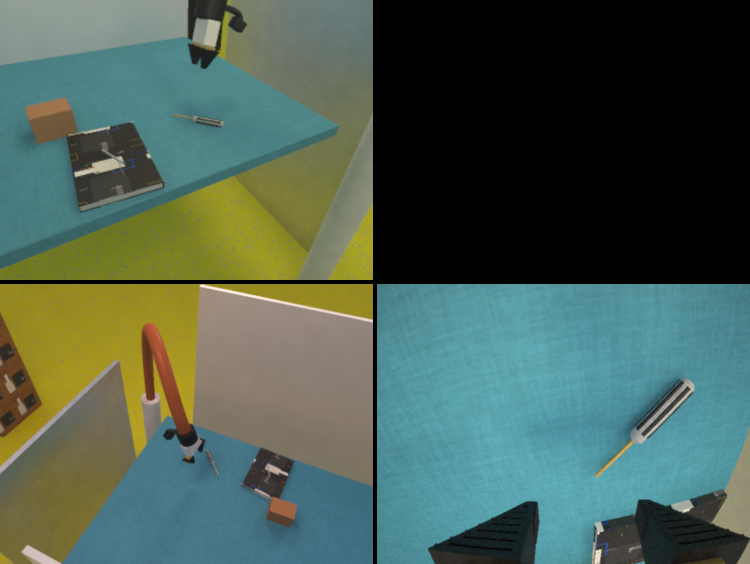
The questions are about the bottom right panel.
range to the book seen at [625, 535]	30.4 cm
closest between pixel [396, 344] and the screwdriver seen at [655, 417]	pixel [396, 344]
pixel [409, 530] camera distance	25.6 cm
